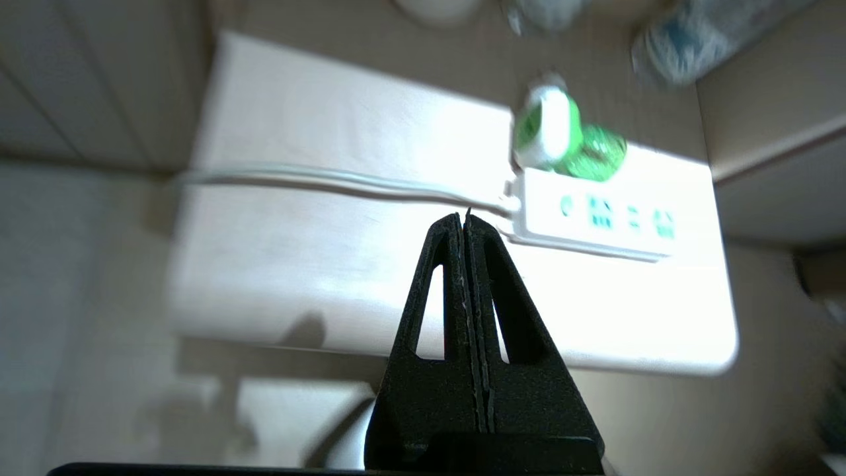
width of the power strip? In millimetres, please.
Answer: Probably around 57 mm.
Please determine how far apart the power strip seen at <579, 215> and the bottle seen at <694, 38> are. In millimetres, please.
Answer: Somewhere around 220 mm.
